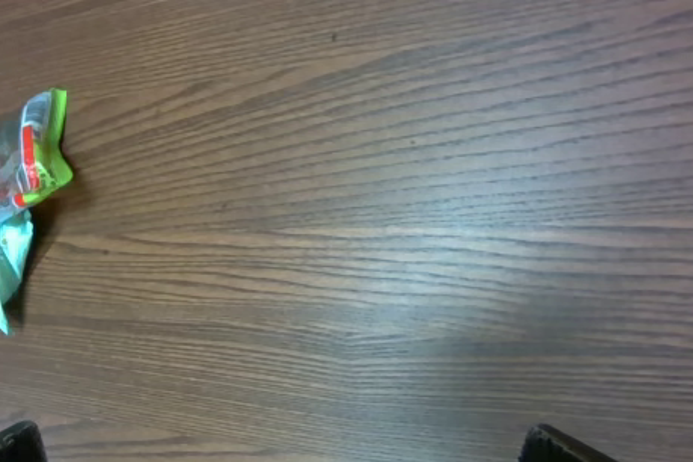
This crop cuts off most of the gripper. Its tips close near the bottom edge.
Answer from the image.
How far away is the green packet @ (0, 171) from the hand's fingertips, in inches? 16.2 inches
